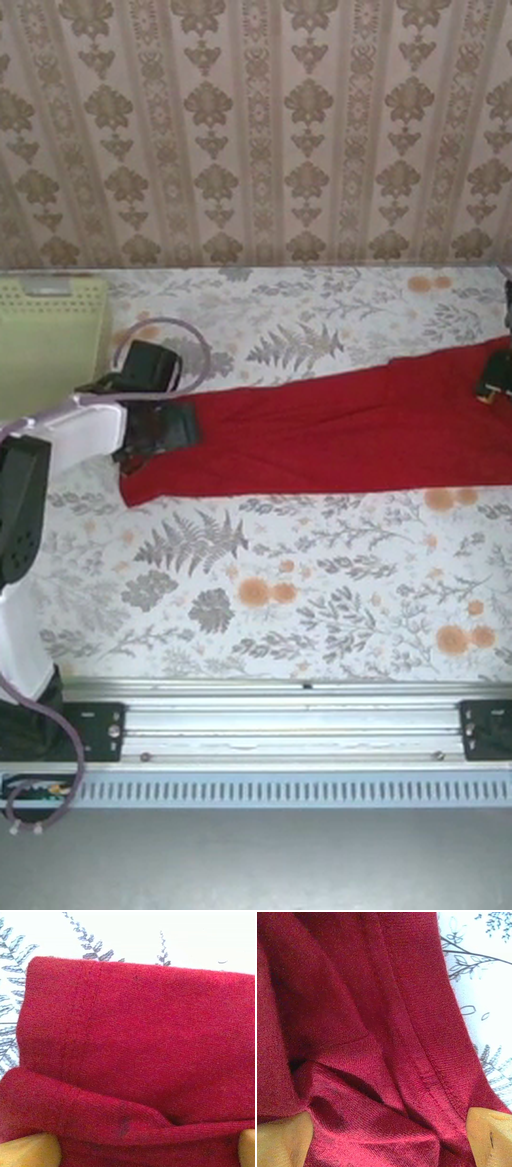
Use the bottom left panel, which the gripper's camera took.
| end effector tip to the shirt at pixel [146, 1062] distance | 0.032 m |
